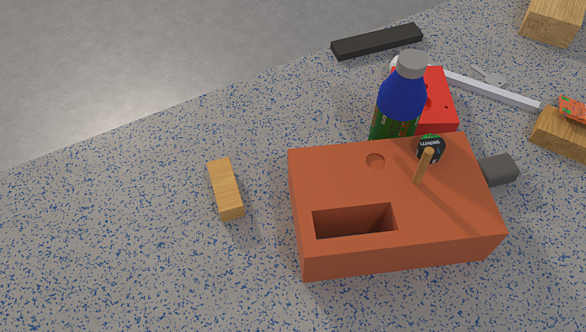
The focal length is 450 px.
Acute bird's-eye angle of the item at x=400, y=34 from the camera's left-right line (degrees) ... 19
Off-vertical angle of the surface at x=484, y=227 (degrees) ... 90
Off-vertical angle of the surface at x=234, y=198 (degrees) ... 90
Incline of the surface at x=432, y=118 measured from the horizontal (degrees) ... 0
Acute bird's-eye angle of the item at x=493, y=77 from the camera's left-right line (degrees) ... 51
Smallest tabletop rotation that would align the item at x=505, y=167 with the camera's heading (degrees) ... 75
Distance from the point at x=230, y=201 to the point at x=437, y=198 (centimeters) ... 22.5
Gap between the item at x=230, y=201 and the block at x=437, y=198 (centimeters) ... 5.5
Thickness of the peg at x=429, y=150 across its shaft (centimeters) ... 0.9
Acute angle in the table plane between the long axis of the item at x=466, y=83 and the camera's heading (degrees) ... 63
